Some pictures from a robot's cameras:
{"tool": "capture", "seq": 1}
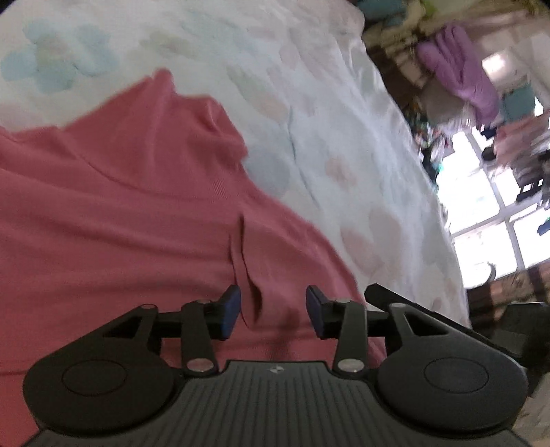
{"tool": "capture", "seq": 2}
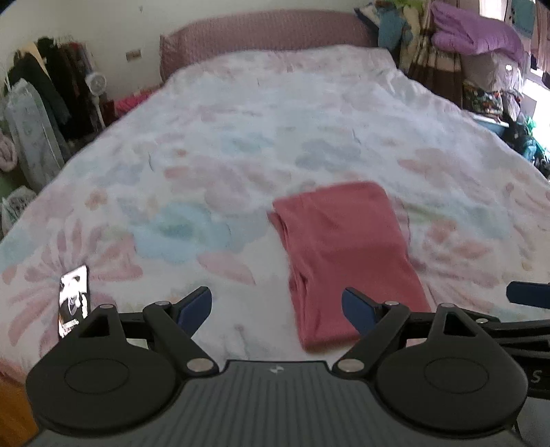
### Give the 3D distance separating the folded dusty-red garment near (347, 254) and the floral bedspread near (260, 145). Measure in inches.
It comes to 18.3 inches.

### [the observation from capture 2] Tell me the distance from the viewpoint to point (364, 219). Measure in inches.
The camera is 14.4 inches from point (364, 219).

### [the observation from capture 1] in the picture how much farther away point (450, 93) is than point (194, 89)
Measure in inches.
Point (450, 93) sits 34.6 inches further back.

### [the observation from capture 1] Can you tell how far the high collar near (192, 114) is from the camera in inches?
That's 8.8 inches.

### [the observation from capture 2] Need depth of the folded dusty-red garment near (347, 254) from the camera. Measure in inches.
Estimated at 13.2 inches.

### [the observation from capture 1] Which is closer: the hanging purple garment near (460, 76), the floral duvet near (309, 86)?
Going with the floral duvet.

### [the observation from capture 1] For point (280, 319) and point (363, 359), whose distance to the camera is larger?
Point (280, 319) is the farther one.

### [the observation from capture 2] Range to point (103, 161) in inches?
27.9 inches.

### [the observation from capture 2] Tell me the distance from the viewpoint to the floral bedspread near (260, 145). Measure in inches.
About 27.0 inches from the camera.

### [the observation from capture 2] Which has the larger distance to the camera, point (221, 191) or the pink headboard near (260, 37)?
The more distant is the pink headboard near (260, 37).

